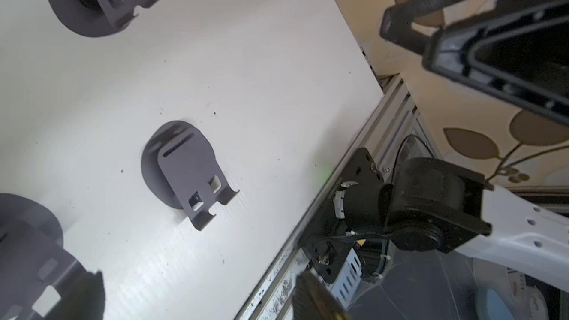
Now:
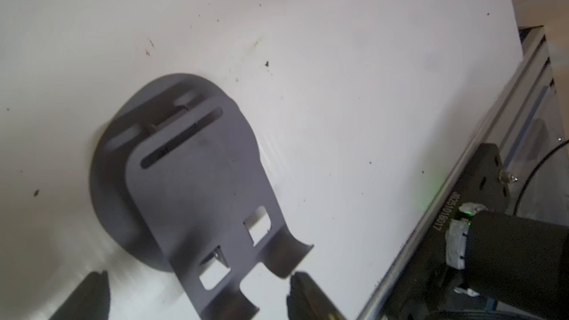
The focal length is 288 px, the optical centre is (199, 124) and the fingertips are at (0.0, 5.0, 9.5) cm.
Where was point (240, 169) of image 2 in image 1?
[205, 159]
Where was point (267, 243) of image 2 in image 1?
[219, 192]
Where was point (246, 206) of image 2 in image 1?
[208, 175]
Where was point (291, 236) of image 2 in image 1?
[230, 188]
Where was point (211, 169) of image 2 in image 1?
[192, 158]
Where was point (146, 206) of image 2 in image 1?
[166, 173]
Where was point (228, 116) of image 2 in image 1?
[196, 136]
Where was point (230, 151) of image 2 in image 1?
[199, 151]
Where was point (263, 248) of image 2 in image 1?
[218, 195]
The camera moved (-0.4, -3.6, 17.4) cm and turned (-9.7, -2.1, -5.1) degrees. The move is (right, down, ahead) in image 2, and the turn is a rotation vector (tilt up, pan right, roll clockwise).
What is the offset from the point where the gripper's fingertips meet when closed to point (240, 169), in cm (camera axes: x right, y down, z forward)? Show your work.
In image 1: (205, 159)
Lens distortion: small
With the camera's turn undone = (205, 159) rotated by (9.7, 2.1, 5.1) degrees = (215, 111)
Shift in y = 111 - 169 = -58 px
Pixels from centre = 111 - 124 = -13 px
Depth = (focal length * move down - pixels from centre * move ahead) / shift = (288 * (-3.6) - (-13) * 17.4) / (-58) = (-1036.8 - (-226.2)) / (-58) = -810.6 / (-58) = 14.0 cm
Right of the camera: about 2.0 cm
Down from the camera: about 2.0 cm
Offset = (right, down, depth) - fingertips = (2.0, 2.0, 14.0) - (0.0, 5.0, 9.5) = (2.0, -3.0, 4.5) cm
If I closed now, would that point be between the fingertips? no
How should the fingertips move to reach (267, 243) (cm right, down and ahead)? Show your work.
In image 1: (219, 192)
Lens distortion: small
With the camera's turn undone = (219, 192) rotated by (9.7, 2.1, 5.1) degrees = (225, 144)
Shift in y = 144 - 243 = -99 px
Pixels from centre = 144 - 124 = 20 px
Depth = (focal length * move down - pixels from centre * move ahead) / shift = (288 * (-3.6) - 20 * 17.4) / (-99) = (-1036.8 - 348) / (-99) = -1384.8 / (-99) = 14.0 cm
Right of the camera: about 3.3 cm
Down from the camera: about 5.4 cm
Offset = (right, down, depth) - fingertips = (3.3, 5.4, 14.0) - (0.0, 5.0, 9.5) = (3.3, 0.4, 4.5) cm
If I closed now, would that point be between the fingertips? no
